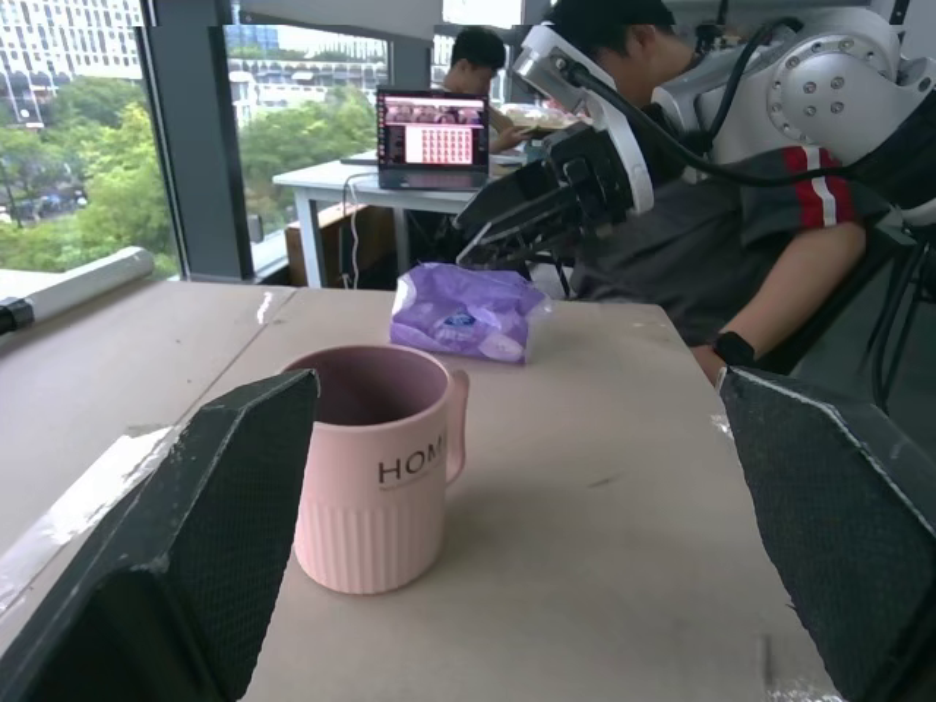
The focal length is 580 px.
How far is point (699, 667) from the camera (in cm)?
24.0
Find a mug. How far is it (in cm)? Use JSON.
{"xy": [388, 432], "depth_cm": 22.9}
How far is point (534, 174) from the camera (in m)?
0.342
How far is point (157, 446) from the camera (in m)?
0.361
